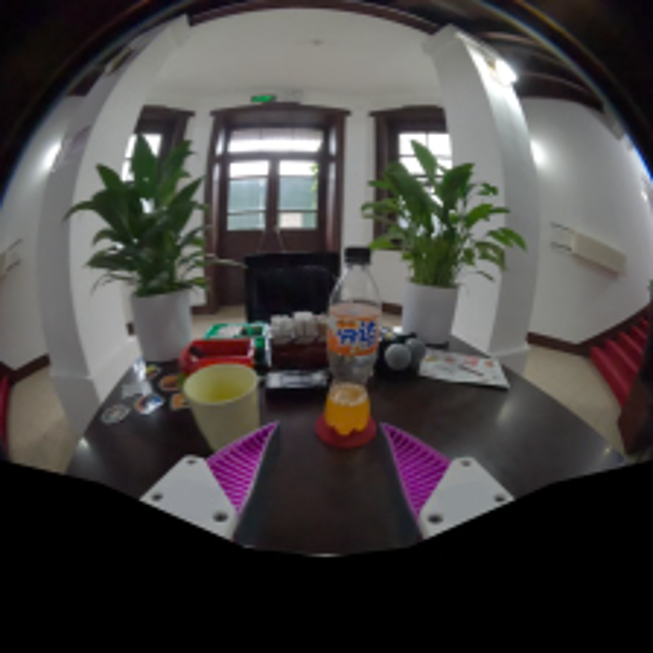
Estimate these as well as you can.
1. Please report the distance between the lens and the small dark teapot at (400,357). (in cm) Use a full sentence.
The small dark teapot at (400,357) lies at roughly 47.7cm from the camera.
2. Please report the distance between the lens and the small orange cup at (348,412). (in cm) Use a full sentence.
The small orange cup at (348,412) lies at roughly 30.3cm from the camera.
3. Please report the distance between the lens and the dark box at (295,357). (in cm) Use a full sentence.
The dark box at (295,357) lies at roughly 52.6cm from the camera.
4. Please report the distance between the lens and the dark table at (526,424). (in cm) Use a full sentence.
The dark table at (526,424) lies at roughly 31.2cm from the camera.
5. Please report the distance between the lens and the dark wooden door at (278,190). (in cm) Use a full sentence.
The dark wooden door at (278,190) lies at roughly 326.2cm from the camera.
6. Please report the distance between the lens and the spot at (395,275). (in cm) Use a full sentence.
The spot at (395,275) lies at roughly 347.4cm from the camera.
